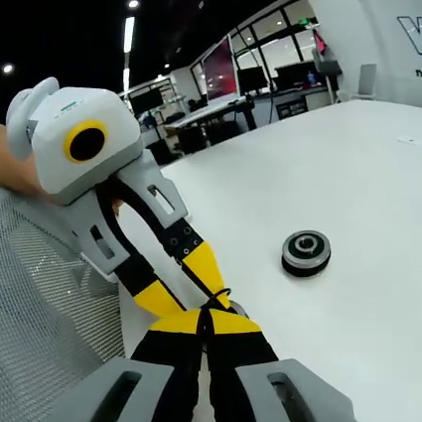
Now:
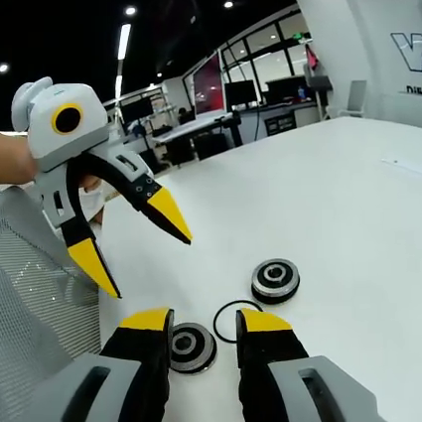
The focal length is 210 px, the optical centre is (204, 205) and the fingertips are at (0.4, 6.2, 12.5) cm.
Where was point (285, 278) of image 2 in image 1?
[316, 249]
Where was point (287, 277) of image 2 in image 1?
[318, 248]
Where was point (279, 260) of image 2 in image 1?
[309, 232]
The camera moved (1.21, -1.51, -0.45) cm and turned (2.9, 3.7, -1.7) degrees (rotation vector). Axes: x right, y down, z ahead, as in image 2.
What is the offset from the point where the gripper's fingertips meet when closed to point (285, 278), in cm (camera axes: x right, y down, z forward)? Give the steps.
In image 1: (316, 249)
Lens distortion: too large to triangulate
Depth ≈ 16.0 cm
Right of the camera ≈ 6.8 cm
Down from the camera ≈ 6.1 cm
Offset = (right, down, depth) - fingertips = (6.8, 6.1, 16.0) - (0.4, 6.2, 12.5) = (6.4, -0.1, 3.5) cm
Is that point where the fingertips would close? no
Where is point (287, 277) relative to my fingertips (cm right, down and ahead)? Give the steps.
In image 1: (318, 248)
Lens distortion: too large to triangulate
Depth ≈ 16.0 cm
Right of the camera ≈ 7.0 cm
Down from the camera ≈ 6.0 cm
Offset = (right, down, depth) - fingertips = (7.0, 6.0, 16.0) - (0.4, 6.2, 12.5) = (6.6, -0.2, 3.5) cm
Is that point where the fingertips would close? no
